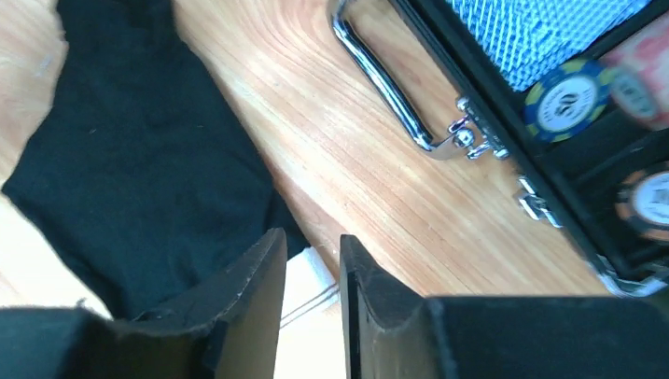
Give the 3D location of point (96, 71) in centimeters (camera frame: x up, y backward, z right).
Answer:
(7.9, -26.3, -15.9)

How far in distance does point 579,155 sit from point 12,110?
0.37 meters

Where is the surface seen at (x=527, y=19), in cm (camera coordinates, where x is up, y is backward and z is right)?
(7.6, -18.0, 8.6)

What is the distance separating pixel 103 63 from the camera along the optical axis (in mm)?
261

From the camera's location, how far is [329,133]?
0.24m

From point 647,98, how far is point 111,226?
314mm

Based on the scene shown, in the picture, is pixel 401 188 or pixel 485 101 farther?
pixel 401 188

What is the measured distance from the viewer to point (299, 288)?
0.25m

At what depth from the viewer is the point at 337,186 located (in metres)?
0.24

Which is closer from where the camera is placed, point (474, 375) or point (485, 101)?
point (474, 375)

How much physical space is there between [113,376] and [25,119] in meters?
0.33

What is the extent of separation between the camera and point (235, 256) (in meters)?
0.25

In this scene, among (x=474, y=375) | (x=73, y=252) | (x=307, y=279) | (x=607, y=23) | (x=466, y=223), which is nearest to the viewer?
(x=474, y=375)

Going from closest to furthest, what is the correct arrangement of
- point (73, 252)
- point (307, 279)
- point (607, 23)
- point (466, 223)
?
point (607, 23) < point (466, 223) < point (307, 279) < point (73, 252)

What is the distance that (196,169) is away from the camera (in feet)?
0.82

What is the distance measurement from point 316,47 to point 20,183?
0.805ft

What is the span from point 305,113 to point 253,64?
44mm

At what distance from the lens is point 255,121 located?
0.807 ft

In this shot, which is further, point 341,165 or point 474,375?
point 341,165

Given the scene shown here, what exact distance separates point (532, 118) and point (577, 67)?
29 millimetres

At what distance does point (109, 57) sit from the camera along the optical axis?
10.20 inches

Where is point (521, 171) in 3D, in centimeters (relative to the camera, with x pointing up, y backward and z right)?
(0.8, -18.1, 8.4)

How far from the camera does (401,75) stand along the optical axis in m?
0.22
